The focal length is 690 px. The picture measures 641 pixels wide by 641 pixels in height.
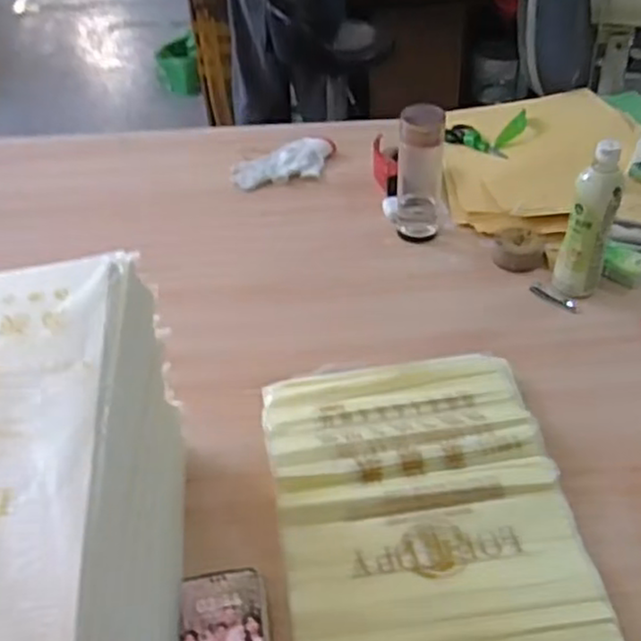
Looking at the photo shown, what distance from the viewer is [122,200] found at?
1161 millimetres

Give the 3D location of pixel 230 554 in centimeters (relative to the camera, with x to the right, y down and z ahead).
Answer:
(-8.9, 23.7, 68.0)

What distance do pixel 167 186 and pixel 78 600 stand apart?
90.4cm

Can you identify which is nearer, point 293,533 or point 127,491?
point 127,491

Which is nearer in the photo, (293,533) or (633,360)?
(293,533)

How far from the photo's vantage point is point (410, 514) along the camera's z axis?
68.5 cm

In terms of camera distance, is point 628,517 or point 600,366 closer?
point 628,517

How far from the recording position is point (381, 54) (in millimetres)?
1967

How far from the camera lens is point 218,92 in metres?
2.588

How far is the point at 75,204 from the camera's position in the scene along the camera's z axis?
113.9 cm

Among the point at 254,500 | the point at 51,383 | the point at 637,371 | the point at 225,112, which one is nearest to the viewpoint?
the point at 51,383

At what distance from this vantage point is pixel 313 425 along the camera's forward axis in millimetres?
777

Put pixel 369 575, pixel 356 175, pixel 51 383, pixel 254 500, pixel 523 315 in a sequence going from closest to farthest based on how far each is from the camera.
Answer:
pixel 51 383
pixel 369 575
pixel 254 500
pixel 523 315
pixel 356 175

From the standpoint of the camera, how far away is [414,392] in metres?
0.801

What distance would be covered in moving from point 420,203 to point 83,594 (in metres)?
0.799

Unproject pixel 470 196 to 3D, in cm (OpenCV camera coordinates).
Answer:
(24.3, -19.3, 113.1)

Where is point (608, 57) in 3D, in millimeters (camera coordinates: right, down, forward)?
(571, -510, 1402)

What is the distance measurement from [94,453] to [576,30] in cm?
129.1

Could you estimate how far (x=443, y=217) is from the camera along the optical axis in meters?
1.113

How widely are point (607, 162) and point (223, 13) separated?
190.9cm

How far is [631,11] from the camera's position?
1.325 meters

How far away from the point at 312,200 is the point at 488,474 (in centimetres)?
61.6

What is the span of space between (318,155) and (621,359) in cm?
64.5
